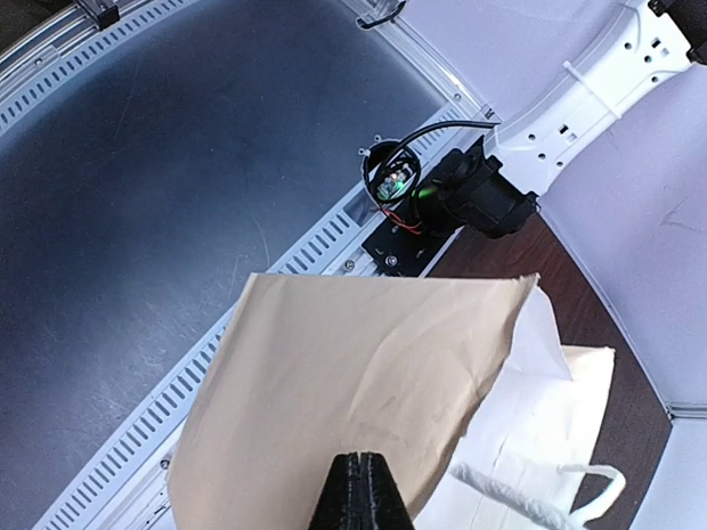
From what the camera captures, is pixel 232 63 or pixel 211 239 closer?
pixel 211 239

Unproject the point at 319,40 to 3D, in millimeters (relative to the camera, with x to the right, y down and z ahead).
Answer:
(-45, -295, 449)

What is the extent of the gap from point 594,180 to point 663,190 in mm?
107

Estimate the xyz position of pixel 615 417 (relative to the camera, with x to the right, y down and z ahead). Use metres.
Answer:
(0.451, 0.264, 0.526)

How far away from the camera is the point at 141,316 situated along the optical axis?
1.067ft

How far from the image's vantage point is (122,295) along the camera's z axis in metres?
0.321

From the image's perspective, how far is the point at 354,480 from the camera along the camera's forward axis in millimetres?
77

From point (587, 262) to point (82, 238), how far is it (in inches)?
28.79

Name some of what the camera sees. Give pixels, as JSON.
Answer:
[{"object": "brown paper bag", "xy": [352, 371]}]

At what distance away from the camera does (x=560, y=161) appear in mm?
280

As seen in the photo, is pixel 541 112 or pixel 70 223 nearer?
pixel 541 112

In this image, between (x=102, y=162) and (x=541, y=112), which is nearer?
(x=541, y=112)

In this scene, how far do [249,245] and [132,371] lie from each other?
16.9 cm

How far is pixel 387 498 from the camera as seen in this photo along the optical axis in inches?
2.72

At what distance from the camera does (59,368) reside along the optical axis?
28.5cm

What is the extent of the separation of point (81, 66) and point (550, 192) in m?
0.683

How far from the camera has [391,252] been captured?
0.422m

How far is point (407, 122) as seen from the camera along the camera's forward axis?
0.471 metres
